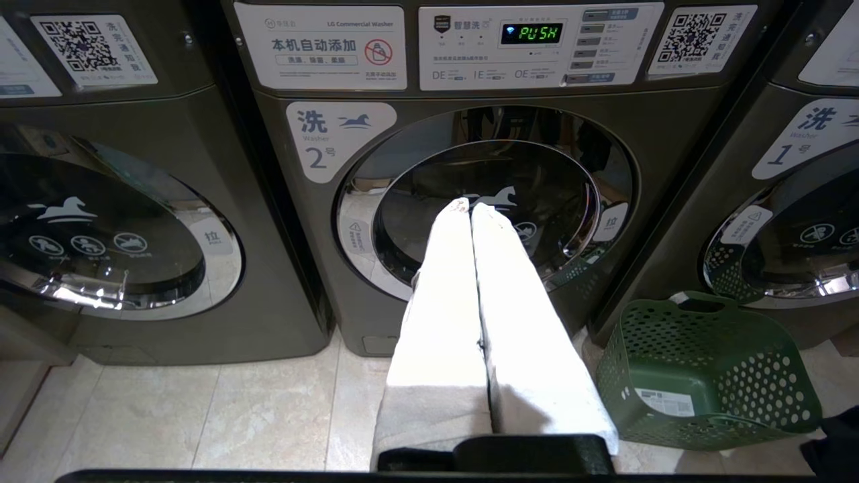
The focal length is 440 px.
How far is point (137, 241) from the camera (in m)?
0.809
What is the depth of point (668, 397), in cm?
119.9
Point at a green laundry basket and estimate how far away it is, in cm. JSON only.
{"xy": [704, 376], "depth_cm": 119.9}
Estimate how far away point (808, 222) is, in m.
0.804
